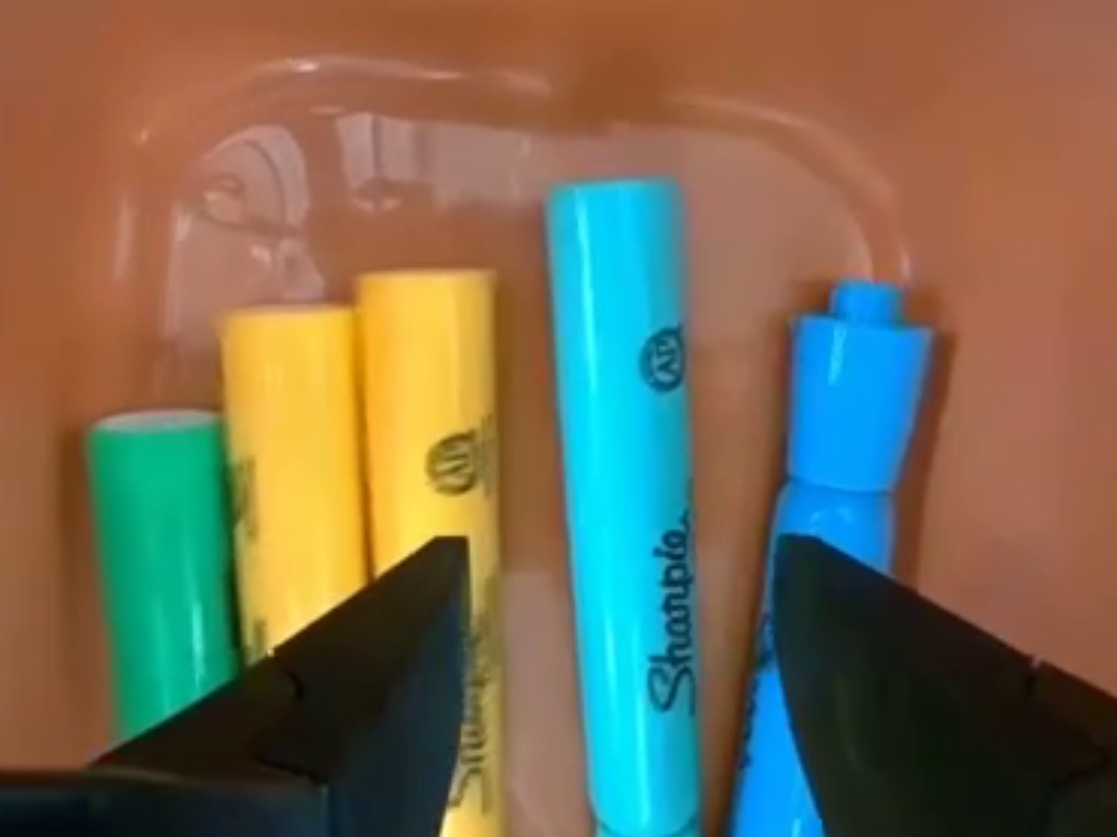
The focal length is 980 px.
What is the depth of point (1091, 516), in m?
0.116
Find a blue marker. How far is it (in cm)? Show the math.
Location: (609, 218)
Edge pixels: (574, 563), (691, 558)
Apparent size = √((691 − 574)² + (563 − 558)²) = 117 px
Physical size ≈ 1.6 cm
Depth = focal length × physical size / apparent size = 980 × 1.6 / 117 = 13.4 cm
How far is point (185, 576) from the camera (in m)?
0.129
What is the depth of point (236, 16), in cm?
12.5
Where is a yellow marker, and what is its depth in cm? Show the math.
Location: (287, 341)
Edge pixels: (232, 486), (358, 479)
Apparent size = √((358 − 232)² + (486 − 479)²) = 126 px
Physical size ≈ 1.7 cm
Depth = focal length × physical size / apparent size = 980 × 1.7 / 126 = 13.2 cm
